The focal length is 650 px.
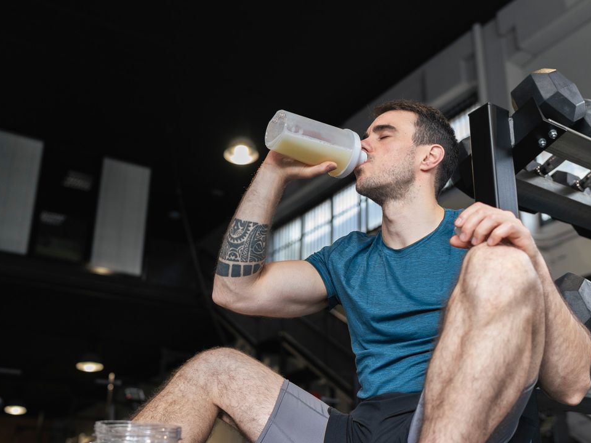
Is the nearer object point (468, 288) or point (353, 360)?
point (468, 288)

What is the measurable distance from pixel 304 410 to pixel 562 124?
0.75 metres

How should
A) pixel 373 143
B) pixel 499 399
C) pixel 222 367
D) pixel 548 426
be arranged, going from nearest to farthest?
1. pixel 499 399
2. pixel 222 367
3. pixel 373 143
4. pixel 548 426

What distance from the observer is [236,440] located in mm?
3971

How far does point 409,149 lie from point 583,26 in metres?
2.78

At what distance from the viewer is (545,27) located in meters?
3.76

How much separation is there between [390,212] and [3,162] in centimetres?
504

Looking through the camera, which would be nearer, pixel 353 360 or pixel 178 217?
pixel 353 360

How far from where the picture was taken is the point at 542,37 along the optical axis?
383 cm

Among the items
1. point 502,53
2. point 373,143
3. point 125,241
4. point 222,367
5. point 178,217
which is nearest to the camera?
point 222,367

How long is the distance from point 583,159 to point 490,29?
10.5 ft

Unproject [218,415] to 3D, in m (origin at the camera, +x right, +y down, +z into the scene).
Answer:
(-0.14, 0.35, 1.20)

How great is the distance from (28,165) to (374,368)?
525 cm

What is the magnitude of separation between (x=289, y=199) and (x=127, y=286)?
173 centimetres

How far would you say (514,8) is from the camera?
4.06m

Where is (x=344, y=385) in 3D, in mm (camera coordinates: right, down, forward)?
(338, 1130, 4476)

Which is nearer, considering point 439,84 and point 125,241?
point 439,84

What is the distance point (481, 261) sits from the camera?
2.77ft

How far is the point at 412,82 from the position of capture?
16.1 feet

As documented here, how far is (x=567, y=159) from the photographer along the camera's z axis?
1.33 metres

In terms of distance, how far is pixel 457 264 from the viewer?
1.22 m

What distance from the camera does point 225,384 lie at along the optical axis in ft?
3.87

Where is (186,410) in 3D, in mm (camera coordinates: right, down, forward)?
(-187, 326, 1132)
